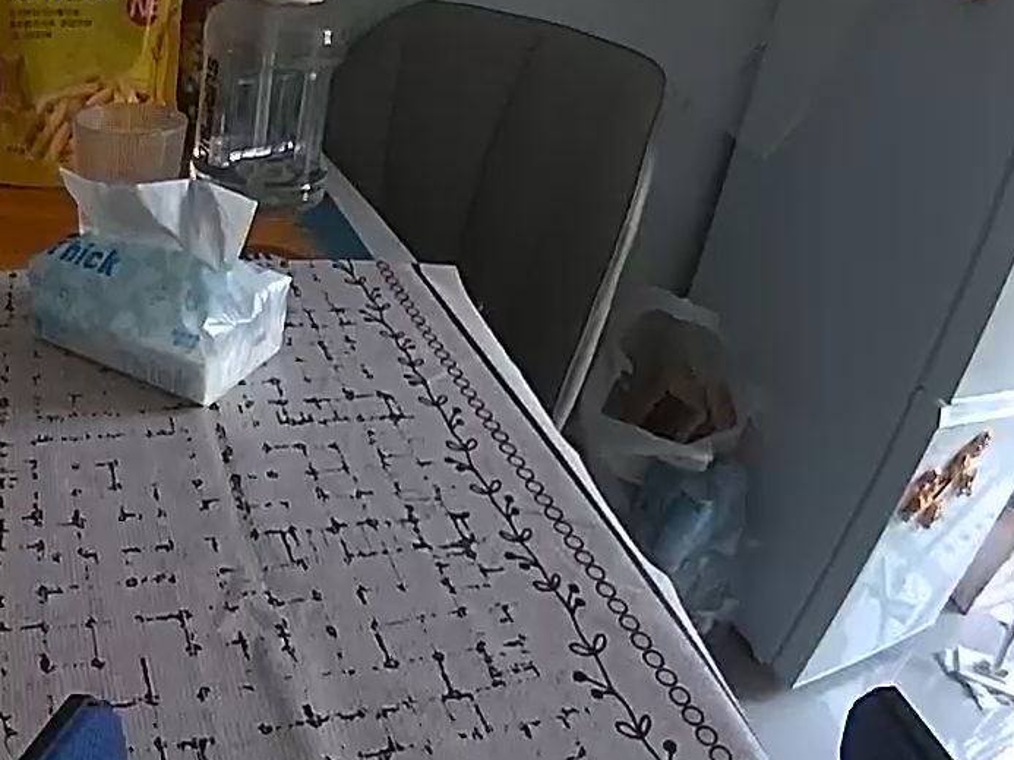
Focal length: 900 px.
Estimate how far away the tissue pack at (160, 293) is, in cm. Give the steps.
Actual size ~ 12.1 cm
Opposite edges: (125, 375), (209, 181)
Apparent size = sqrt((209 - 125)**2 + (375 - 181)**2) = 211 px
Distance = focal length * actual size / apparent size = 900 * 12.1 / 211 = 51.6 cm
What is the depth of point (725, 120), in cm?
133.6
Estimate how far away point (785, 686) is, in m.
1.419
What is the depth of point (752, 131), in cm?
131.5
